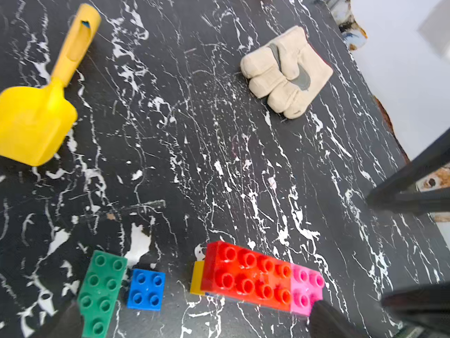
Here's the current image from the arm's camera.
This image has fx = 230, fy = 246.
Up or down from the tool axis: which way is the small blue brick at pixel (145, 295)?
It's down in the gripper's frame.

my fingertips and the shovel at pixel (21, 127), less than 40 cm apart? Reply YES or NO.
YES

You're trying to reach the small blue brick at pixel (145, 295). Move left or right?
left

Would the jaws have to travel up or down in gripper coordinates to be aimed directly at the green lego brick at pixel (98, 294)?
The gripper should go down.

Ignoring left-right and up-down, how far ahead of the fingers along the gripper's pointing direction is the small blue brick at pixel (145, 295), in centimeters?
Around 8.8 cm forward.

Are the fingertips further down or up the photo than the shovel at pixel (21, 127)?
The fingertips are further down in the photo.

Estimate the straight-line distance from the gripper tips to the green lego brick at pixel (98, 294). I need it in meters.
It's 0.144 m.

